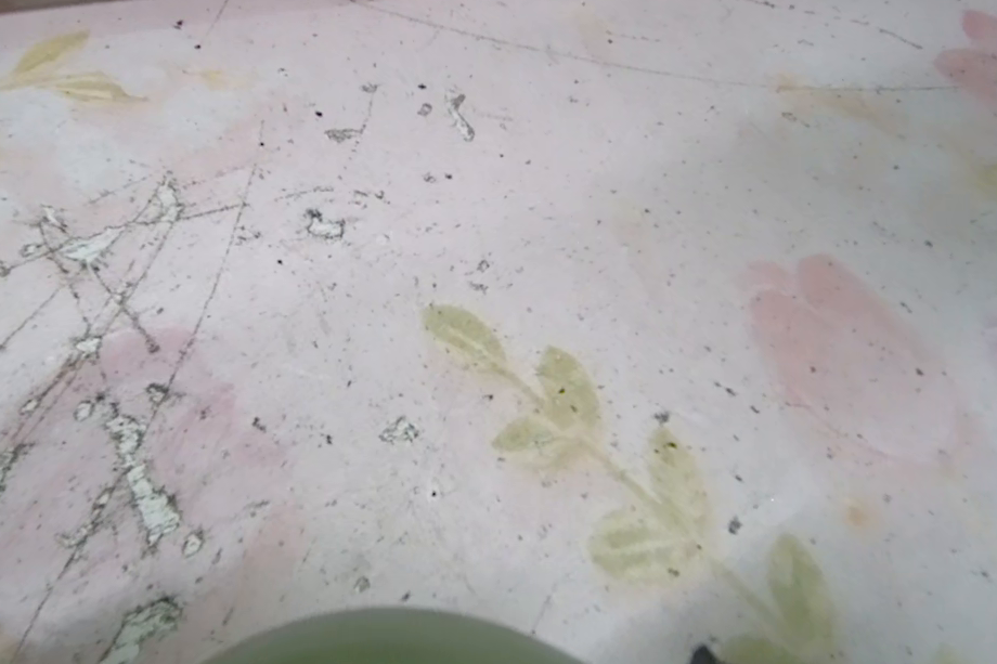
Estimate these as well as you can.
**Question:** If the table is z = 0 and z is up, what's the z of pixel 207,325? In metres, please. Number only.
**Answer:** 0.000

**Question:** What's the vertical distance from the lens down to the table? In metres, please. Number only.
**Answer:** 0.158

